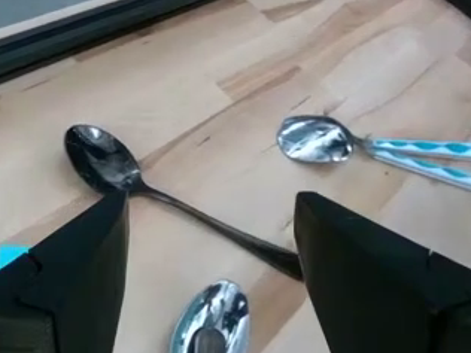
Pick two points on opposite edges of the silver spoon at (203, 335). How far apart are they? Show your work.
Actual span ≈ 3.8 cm
Opposite edges: (176, 327), (246, 348)
Span in pixels = sqrt((246 - 176)^2 + (348 - 327)^2) = 73 px
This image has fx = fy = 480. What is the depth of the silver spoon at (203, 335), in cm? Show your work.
Distance from the camera = focal length * actual span / span in pixels = 480 * 3.8 / 73 = 25.0 cm
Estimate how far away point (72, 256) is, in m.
0.073
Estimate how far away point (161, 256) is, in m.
0.274
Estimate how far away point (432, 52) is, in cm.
51.5
